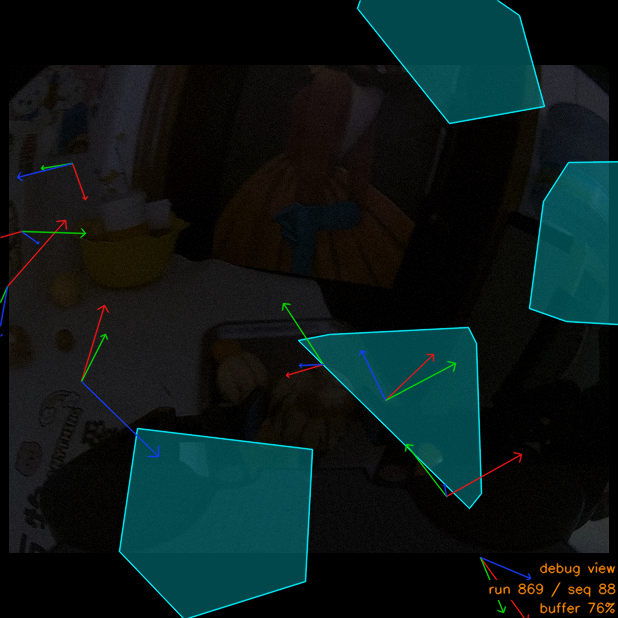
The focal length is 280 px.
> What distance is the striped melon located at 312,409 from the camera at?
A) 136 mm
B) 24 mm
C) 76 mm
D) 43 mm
A
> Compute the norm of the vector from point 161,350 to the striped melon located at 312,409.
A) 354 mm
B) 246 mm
B
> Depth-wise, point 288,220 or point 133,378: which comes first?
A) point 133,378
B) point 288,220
A
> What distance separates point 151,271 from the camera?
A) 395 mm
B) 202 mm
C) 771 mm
A
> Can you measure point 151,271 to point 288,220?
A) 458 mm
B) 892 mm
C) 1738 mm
A
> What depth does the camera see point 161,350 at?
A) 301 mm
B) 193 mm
A
